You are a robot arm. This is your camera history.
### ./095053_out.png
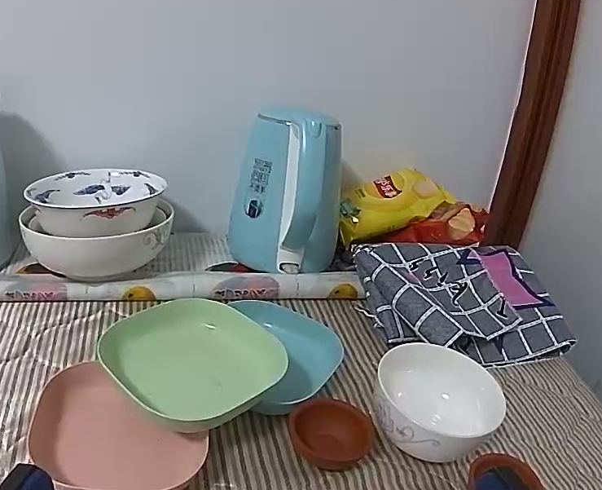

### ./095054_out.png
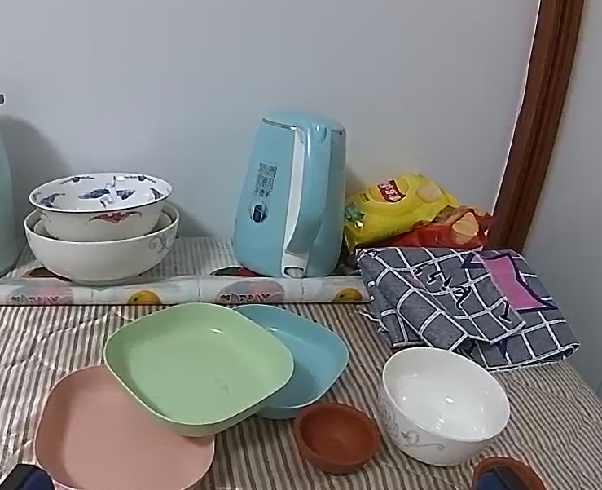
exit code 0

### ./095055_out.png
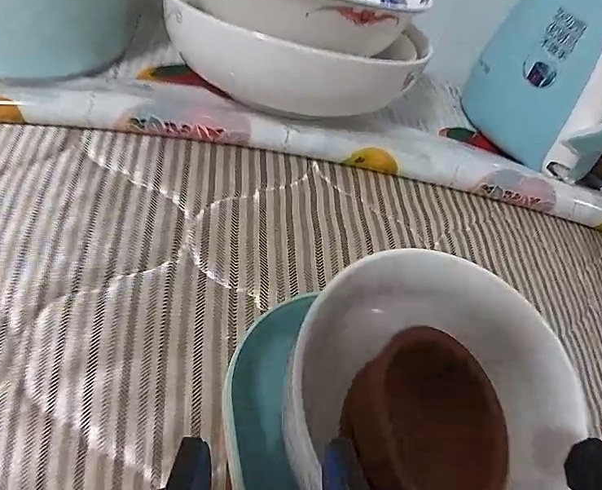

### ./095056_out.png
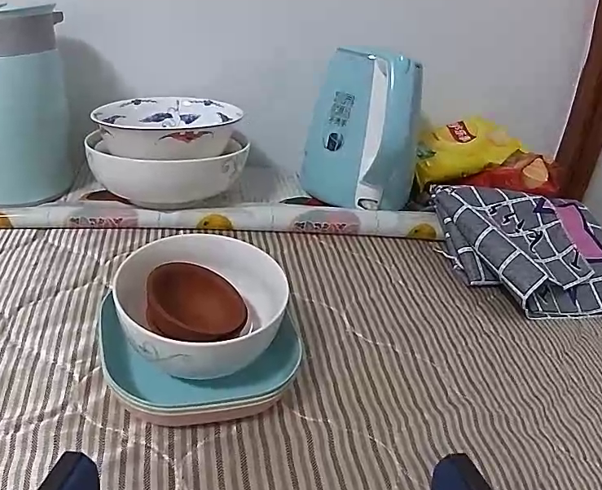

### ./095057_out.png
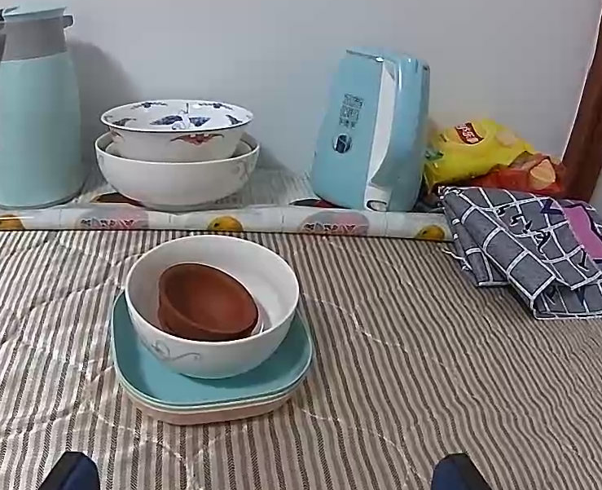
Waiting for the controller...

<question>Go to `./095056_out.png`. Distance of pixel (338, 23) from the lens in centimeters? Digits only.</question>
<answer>65</answer>
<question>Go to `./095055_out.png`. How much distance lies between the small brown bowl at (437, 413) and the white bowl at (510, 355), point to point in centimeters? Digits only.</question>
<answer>5</answer>
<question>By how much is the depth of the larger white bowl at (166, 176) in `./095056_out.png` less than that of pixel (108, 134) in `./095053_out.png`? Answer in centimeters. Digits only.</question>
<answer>15</answer>
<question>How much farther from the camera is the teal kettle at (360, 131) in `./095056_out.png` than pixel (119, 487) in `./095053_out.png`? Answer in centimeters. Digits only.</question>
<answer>26</answer>
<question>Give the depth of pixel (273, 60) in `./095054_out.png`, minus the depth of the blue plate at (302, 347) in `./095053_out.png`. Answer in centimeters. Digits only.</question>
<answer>17</answer>
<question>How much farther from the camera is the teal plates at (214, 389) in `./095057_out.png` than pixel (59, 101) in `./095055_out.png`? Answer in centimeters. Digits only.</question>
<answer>6</answer>
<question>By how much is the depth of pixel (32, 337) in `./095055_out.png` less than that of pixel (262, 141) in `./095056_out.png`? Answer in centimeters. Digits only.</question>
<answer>51</answer>
